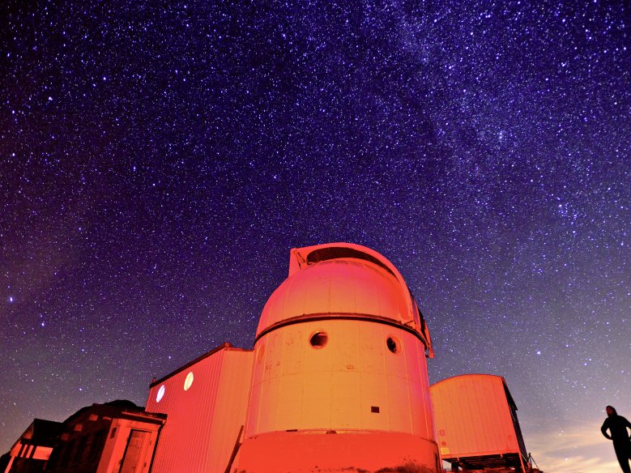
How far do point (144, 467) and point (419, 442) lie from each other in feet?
36.2

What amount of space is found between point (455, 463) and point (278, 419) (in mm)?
7947

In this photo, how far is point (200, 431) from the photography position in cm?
1388

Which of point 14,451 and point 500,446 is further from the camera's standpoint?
point 14,451

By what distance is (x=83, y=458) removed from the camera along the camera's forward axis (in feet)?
56.9

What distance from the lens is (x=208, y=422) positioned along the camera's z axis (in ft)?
44.9

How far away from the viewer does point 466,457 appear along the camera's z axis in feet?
45.3

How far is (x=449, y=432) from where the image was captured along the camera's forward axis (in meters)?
14.4

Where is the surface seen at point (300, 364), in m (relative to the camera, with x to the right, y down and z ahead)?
(-0.41, 3.88, 11.75)

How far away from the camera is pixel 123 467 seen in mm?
15292

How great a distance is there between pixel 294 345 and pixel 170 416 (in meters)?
7.59

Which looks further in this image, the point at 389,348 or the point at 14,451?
the point at 14,451

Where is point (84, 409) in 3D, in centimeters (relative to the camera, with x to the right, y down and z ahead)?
(-992, 756, 1753)

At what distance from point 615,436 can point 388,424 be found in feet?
17.1

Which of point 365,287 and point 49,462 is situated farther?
point 49,462

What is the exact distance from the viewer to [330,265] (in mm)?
14577

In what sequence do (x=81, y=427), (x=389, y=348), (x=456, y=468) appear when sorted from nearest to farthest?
(x=389, y=348)
(x=456, y=468)
(x=81, y=427)

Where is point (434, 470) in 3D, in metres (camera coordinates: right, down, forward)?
(3.44, 6.78, 11.12)

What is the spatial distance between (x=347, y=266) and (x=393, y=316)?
2612 millimetres

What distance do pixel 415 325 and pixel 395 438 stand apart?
3.80m

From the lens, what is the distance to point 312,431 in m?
10.6

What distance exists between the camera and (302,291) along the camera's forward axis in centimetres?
1339

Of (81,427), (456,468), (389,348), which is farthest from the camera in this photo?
(81,427)
